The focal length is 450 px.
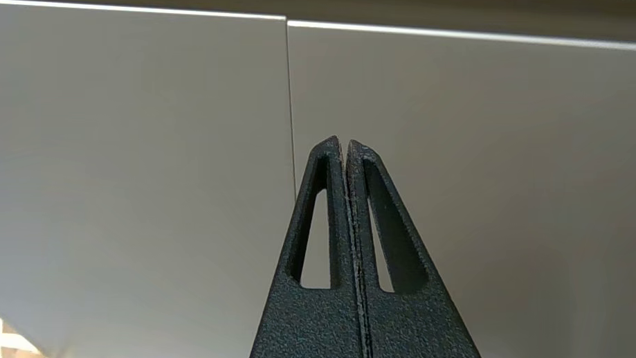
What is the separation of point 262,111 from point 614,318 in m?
0.382

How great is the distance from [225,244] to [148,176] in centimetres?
10.2

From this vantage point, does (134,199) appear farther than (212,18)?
Yes

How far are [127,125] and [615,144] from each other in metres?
0.328

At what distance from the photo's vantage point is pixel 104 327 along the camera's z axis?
62.4 cm

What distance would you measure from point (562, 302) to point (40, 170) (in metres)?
0.483

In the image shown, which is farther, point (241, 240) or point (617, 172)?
point (241, 240)

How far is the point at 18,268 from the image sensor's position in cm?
53.0

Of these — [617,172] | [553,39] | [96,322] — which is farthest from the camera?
[96,322]

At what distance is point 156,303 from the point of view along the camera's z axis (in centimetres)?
54.3

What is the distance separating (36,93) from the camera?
1.031ft

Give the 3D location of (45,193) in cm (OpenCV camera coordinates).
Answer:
(-25.0, 1.3, 40.4)

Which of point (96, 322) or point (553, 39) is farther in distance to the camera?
point (96, 322)

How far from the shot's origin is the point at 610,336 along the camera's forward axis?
455mm

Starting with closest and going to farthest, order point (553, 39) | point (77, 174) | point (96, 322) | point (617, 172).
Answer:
1. point (553, 39)
2. point (617, 172)
3. point (77, 174)
4. point (96, 322)

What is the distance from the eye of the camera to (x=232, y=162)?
34.0 centimetres

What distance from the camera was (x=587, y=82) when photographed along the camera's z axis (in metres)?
0.253

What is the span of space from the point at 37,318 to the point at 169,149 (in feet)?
1.564

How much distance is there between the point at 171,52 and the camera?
27.4 centimetres

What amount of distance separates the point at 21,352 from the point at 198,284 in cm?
57.8

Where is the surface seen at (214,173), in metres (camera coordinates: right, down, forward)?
(-0.081, -0.005, 0.352)

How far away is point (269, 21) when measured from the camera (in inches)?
9.96

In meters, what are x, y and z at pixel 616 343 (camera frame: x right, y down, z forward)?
(0.303, 0.167, 0.465)
